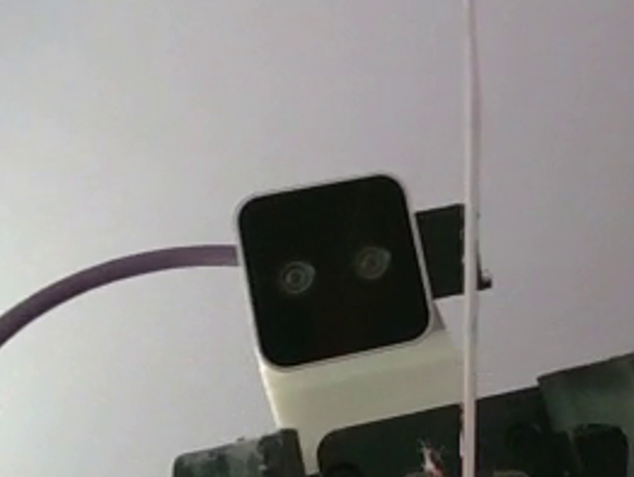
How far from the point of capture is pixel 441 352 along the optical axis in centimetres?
22.1

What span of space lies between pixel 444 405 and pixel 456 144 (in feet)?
1.879

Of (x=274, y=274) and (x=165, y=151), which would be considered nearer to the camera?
(x=274, y=274)

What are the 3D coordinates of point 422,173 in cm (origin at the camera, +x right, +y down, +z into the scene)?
(8.6, -5.3, 76.1)

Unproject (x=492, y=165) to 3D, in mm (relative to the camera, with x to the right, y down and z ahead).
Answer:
(144, -60, 763)

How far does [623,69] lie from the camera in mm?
769

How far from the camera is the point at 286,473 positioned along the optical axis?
134 millimetres

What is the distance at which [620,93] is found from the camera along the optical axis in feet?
2.515

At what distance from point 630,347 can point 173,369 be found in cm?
36.1

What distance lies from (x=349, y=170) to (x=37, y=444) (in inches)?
12.28

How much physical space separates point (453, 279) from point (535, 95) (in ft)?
1.883

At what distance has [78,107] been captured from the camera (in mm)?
774

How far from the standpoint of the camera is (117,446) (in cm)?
74.2

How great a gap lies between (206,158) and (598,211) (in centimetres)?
32.1

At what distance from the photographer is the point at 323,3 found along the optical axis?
780 mm

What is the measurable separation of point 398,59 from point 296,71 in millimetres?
84

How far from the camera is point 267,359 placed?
224 millimetres

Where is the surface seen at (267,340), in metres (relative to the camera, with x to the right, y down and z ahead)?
(-0.011, 0.023, 0.224)

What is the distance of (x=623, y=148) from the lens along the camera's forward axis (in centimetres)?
76.1

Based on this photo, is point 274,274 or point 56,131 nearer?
point 274,274
